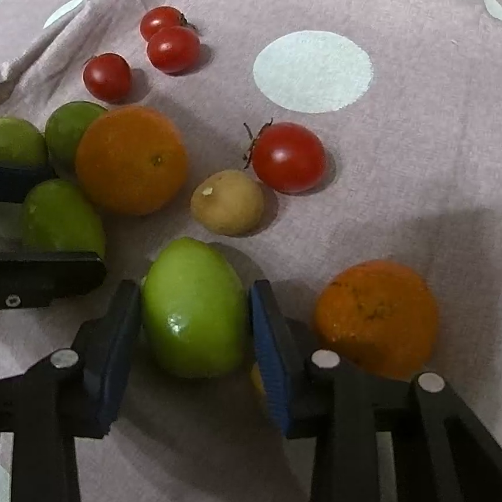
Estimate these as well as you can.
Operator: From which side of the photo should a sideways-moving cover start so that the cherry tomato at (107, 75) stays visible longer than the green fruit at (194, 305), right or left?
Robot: right
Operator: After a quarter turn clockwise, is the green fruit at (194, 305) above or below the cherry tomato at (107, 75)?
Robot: below
